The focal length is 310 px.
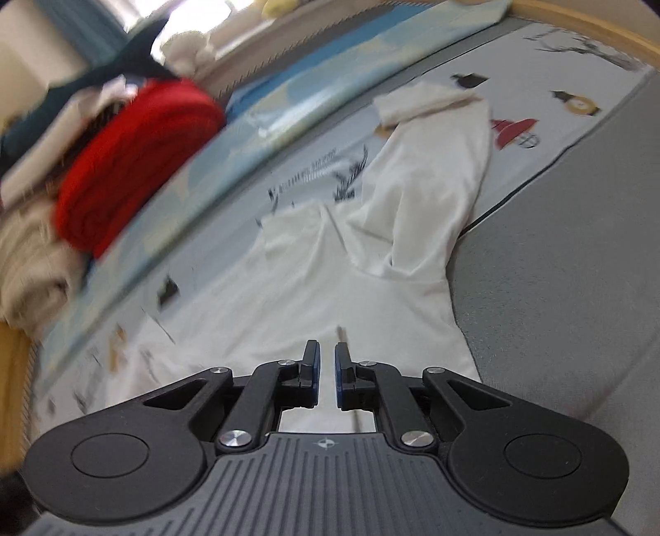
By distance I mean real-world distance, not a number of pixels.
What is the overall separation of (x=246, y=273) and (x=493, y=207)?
1.001ft

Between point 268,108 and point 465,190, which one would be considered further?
point 268,108

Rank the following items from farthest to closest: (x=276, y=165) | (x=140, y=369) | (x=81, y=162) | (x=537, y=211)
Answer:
(x=81, y=162)
(x=276, y=165)
(x=140, y=369)
(x=537, y=211)

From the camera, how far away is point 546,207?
238 millimetres

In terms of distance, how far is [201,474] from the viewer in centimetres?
4.5

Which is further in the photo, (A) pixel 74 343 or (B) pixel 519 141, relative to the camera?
(A) pixel 74 343

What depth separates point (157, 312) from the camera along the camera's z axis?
1.514 ft

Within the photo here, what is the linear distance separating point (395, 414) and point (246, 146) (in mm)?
641

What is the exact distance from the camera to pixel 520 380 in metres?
0.185

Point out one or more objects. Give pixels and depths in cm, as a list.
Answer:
- sleeve (437, 164): 33.2 cm
- garment (297, 284): 33.7 cm

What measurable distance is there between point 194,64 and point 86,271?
0.880m

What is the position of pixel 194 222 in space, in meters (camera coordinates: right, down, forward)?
(-0.255, -0.105, 0.545)

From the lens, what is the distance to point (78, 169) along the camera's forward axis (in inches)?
23.06

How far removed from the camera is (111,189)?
25.27 inches

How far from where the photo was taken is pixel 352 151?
421mm

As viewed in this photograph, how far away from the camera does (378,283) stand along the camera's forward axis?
0.287 m

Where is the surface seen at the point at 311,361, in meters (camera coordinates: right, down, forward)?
(-0.006, 0.030, 0.107)

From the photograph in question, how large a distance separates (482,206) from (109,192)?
834mm
